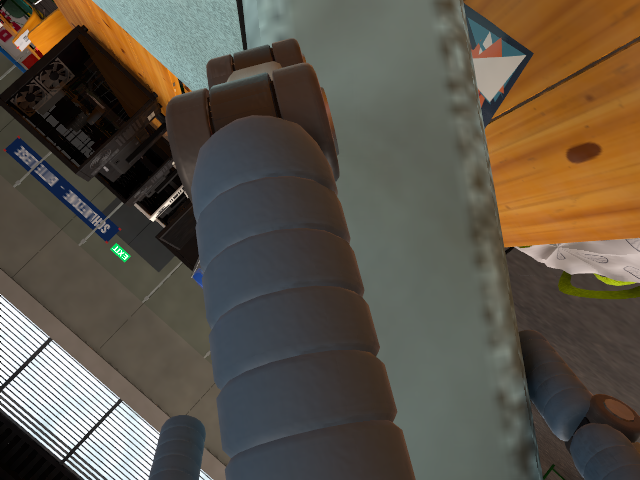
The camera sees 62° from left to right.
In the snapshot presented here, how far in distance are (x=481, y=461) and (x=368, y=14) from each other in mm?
140

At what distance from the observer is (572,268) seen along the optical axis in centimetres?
140.9

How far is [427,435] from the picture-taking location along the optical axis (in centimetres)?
15.3

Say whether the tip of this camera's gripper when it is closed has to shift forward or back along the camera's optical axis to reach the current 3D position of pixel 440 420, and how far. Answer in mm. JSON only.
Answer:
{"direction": "back", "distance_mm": 21}

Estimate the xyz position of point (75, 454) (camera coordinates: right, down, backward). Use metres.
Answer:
(-5.515, 4.838, -12.003)

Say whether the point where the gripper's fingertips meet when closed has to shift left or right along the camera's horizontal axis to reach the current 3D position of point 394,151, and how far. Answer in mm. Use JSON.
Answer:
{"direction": "right", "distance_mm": 20}

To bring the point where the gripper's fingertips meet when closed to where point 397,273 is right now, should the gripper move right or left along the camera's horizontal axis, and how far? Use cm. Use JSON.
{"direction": "right", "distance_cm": 2.0}

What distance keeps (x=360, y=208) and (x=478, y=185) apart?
0.126 ft

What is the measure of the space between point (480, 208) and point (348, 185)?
0.04 m

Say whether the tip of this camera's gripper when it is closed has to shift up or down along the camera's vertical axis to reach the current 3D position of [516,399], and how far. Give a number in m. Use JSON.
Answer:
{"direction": "down", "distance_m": 0.026}

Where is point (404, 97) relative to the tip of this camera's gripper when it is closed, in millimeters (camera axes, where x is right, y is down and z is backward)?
(23, -66, 7)

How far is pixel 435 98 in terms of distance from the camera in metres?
0.17

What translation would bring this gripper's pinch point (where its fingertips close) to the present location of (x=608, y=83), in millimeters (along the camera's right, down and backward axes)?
(236, -151, -267)

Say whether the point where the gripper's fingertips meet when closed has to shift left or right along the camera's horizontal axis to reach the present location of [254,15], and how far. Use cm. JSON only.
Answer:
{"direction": "left", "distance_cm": 2.5}

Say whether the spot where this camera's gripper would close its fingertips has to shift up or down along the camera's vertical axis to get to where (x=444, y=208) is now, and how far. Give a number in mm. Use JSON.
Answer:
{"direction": "up", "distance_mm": 31}

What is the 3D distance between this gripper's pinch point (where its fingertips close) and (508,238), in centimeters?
70.7

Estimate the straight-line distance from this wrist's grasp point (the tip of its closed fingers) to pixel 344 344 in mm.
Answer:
130

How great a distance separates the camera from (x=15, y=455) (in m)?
11.87

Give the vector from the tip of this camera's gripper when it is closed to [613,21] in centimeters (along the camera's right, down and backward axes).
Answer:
(21.3, -18.3, -21.8)

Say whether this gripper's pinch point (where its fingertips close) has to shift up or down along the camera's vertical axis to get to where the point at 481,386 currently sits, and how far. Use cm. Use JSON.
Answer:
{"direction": "down", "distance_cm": 2.2}
